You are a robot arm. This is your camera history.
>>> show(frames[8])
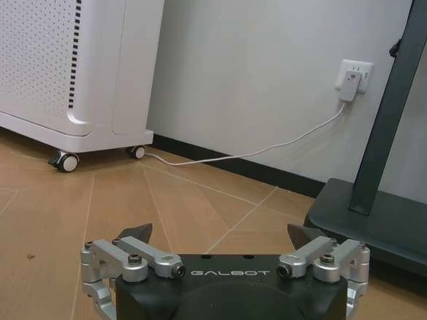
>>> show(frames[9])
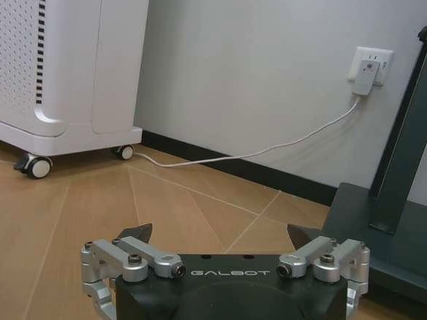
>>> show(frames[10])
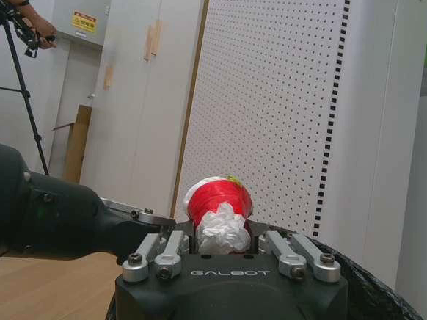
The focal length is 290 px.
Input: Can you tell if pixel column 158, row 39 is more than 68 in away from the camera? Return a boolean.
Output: false
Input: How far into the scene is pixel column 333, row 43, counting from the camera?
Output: It's 20.2 in away.
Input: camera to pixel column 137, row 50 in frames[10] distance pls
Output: Depth: 57.2 in.
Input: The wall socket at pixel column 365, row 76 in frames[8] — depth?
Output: I'd say 32.3 in.
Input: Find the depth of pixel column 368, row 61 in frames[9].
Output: About 27.8 in from the camera.
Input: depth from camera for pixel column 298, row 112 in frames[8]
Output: I'd estimate 36.2 in.
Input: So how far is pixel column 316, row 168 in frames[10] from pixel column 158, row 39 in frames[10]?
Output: About 39.4 in, straight-line.
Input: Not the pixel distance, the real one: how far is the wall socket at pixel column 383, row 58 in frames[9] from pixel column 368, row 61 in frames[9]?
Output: My estimate is 1.6 in.
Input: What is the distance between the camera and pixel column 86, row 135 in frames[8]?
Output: About 27.9 in.
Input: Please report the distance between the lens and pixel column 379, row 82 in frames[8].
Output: 32.0 in, roughly.
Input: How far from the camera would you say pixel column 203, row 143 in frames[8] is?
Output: 42.5 in or so.
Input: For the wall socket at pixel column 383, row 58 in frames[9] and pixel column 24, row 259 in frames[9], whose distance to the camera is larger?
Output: The wall socket at pixel column 383, row 58 in frames[9], I'd say.
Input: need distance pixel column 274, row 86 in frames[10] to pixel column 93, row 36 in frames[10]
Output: It comes to 97.0 in.
